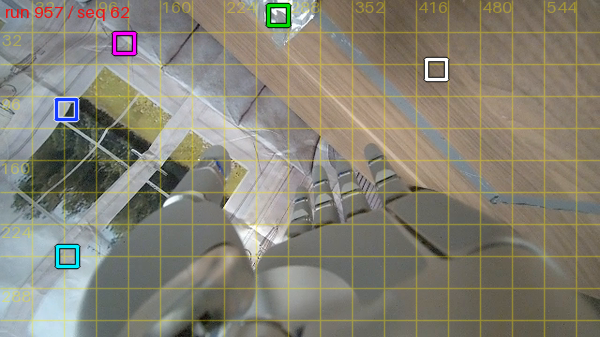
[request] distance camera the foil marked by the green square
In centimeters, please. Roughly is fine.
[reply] Depth: 24cm.
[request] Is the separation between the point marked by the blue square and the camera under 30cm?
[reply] No.
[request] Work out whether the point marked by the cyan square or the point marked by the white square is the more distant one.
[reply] I'd go with the point marked by the cyan square.
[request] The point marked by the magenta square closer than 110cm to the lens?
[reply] Yes.
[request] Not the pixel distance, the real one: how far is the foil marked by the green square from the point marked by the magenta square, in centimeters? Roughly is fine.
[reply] roughly 39cm
